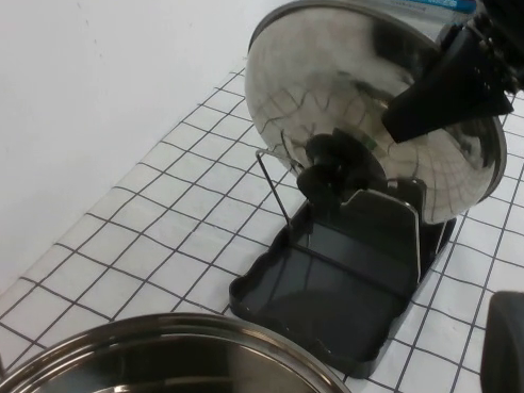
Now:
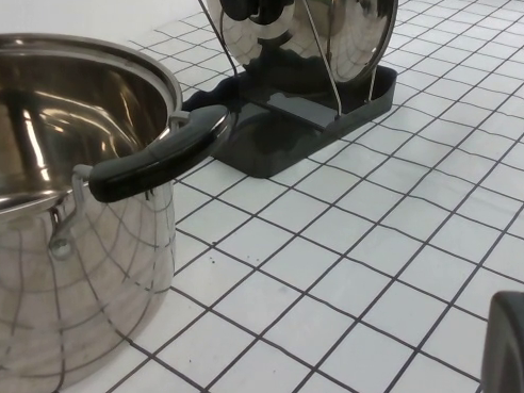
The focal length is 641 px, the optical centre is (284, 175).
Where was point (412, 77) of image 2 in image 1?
hidden
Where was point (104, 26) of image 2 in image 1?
[119, 160]
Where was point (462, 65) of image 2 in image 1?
hidden
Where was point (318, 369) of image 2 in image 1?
out of view
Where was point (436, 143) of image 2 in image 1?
hidden
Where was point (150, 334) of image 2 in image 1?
out of view
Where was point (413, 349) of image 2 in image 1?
out of view
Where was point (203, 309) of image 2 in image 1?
out of view
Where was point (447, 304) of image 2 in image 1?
out of view
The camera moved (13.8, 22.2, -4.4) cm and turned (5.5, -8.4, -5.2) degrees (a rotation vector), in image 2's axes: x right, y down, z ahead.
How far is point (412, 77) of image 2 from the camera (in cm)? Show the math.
Same point in image 1: hidden, so can't triangulate
Depth ≈ 71.7 cm
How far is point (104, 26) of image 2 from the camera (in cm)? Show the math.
Same point in image 1: (119, 160)
Lens distortion: small
Without the rotation = (119, 160) rotated by (-5.5, 8.4, 5.2) degrees = (215, 211)
Parallax in y = 211 - 26 = 185 px
Pixels from centre = 211 - 175 = 36 px
Depth = (focal length · move down - pixels from centre · move ahead) / parallax = (641 · 22.2 - 36 · (-4.4)) / 185 = (14230.2 - (-158.4)) / 185 = 14388.6 / 185 = 77.8 cm
